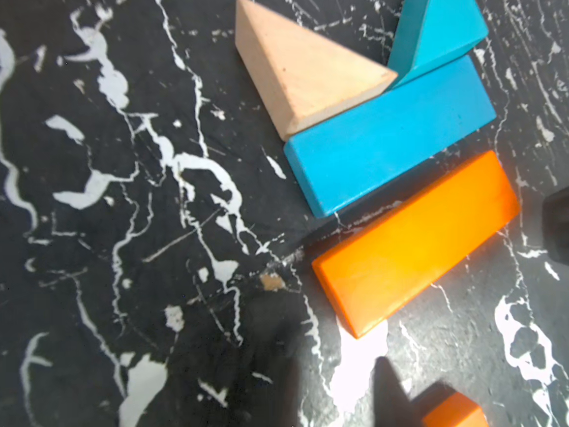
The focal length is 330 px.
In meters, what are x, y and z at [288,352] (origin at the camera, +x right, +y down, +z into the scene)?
(0.003, 0.047, 0.125)

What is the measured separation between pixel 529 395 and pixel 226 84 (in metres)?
0.18

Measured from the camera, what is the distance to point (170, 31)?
12.7 cm

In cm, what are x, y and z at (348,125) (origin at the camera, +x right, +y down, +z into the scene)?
(2.4, -3.1, 11.8)

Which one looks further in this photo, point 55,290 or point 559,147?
point 559,147

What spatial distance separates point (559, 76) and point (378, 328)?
16.0 centimetres

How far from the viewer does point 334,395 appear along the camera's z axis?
4.98 inches

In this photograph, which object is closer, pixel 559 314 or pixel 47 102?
pixel 47 102

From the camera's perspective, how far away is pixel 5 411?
114 mm

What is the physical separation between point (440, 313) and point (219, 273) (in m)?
0.09

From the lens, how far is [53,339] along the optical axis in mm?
116

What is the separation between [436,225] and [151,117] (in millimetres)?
107

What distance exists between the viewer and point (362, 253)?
0.347ft

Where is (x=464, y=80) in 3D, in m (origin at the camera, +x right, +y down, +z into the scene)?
(0.077, -0.053, 0.127)

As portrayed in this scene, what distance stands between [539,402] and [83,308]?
186 millimetres

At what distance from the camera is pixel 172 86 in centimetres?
12.6

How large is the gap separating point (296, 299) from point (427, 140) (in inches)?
3.01

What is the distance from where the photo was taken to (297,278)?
0.417ft

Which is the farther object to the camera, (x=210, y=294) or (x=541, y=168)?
(x=541, y=168)

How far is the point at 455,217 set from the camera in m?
0.11

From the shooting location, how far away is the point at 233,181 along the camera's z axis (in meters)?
0.13
